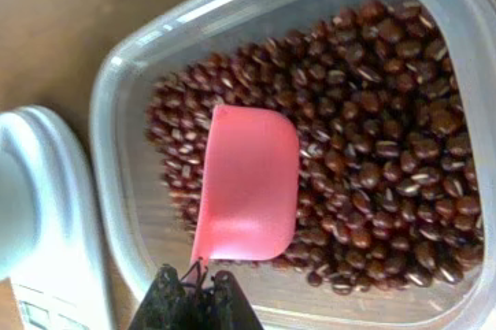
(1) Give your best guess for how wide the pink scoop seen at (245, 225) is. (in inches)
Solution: ~0.9 in.
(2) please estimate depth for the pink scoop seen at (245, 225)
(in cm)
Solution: ~10.3 cm.
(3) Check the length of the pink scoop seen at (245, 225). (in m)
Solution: ~0.036 m.
